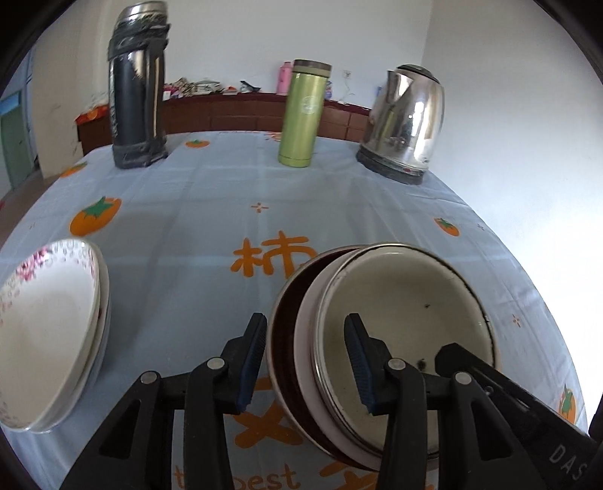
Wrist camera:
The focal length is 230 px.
Seen from the camera, of the spot at 421,86 and the spot at 222,231 the further one is the spot at 421,86.
The spot at 283,88 is at a depth of 172.1 centimeters.
The 3D distance between the spot at 222,231 and the spot at 244,398 comes to 18.5 centimeters.
When the spot at 317,328 and the spot at 485,182 are compared by distance to the camera, the closer is the spot at 317,328.
Along the camera's viewing axis, the spot at 244,398 is 6.6 centimeters out.
